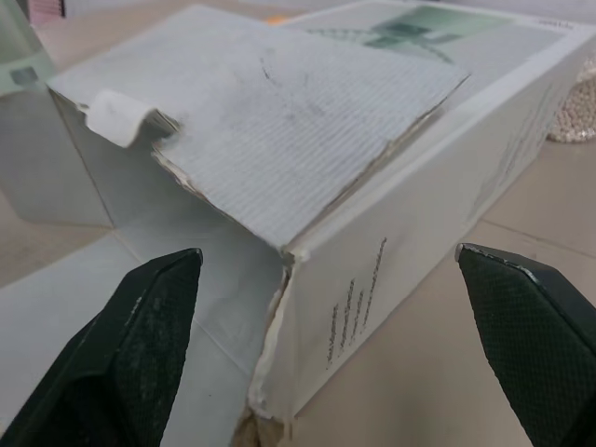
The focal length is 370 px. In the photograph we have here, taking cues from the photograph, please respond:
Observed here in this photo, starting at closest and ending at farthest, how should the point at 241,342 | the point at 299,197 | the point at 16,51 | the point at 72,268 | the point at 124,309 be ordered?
the point at 124,309, the point at 299,197, the point at 241,342, the point at 72,268, the point at 16,51

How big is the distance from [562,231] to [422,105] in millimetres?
138

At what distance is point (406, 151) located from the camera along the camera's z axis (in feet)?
0.344

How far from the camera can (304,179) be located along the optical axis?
9.5cm

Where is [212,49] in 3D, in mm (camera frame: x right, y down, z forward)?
(-37, -80, 164)

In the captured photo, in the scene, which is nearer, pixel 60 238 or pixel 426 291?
pixel 426 291

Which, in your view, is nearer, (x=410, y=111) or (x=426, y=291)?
(x=410, y=111)

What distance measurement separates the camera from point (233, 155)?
10.5 cm

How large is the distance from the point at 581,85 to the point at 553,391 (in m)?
0.278

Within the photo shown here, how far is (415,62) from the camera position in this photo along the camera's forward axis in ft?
0.443

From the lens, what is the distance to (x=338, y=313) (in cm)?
11.1

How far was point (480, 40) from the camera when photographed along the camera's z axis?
0.602 feet

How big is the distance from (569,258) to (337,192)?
156 mm

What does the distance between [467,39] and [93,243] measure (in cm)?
22.6

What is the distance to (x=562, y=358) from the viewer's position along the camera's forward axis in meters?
0.063

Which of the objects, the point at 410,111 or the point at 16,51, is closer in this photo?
the point at 410,111

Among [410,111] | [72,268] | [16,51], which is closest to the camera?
[410,111]

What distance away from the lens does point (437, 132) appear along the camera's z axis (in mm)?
112

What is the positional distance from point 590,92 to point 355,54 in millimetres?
219

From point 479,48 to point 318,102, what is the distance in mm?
109

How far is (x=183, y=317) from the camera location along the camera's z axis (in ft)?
0.280

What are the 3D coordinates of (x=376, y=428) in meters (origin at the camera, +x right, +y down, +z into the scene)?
(0.027, 0.068, 0.122)

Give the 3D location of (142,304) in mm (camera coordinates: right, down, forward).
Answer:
(-28, 14, 66)
